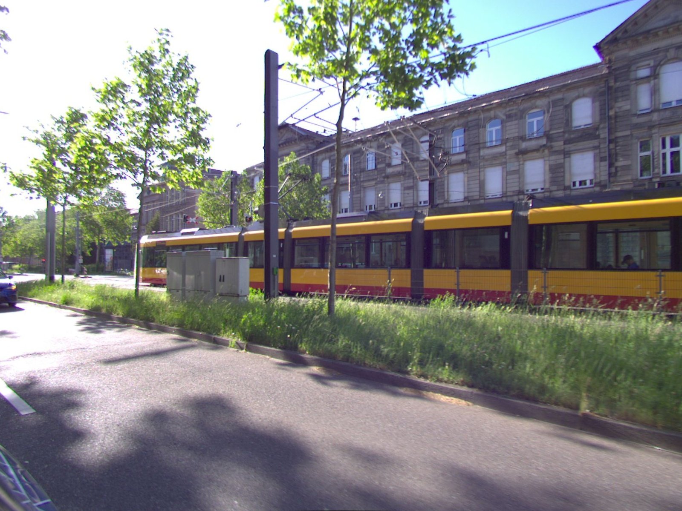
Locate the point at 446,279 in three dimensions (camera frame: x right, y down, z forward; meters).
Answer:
(3.44, 0.77, 13.87)

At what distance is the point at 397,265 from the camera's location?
15.1 m

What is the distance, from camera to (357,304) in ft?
27.7

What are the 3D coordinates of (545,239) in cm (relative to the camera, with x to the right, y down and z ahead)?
(583, -43, 1206)

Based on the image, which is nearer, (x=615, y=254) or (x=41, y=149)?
(x=615, y=254)

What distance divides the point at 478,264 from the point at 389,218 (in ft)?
12.0

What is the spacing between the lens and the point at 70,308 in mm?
12110

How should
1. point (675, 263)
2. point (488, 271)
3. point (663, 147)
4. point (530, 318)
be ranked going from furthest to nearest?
1. point (663, 147)
2. point (488, 271)
3. point (675, 263)
4. point (530, 318)

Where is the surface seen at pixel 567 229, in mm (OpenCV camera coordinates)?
(6241, -706, 11680)

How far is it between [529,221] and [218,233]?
1562cm

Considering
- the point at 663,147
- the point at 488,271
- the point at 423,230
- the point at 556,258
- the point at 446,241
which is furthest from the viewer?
the point at 663,147

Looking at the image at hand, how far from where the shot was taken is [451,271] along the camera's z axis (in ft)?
45.1

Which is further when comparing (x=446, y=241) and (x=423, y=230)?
(x=423, y=230)

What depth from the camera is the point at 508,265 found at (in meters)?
12.6

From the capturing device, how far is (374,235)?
18.7m

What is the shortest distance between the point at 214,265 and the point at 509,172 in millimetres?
30207

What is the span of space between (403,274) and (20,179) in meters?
16.5

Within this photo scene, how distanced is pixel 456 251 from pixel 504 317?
923 centimetres

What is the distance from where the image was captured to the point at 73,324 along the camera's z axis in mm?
9015

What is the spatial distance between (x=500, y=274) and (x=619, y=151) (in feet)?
78.4

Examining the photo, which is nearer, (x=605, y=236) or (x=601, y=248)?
(x=601, y=248)

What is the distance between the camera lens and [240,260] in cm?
1209

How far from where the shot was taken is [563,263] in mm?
11668
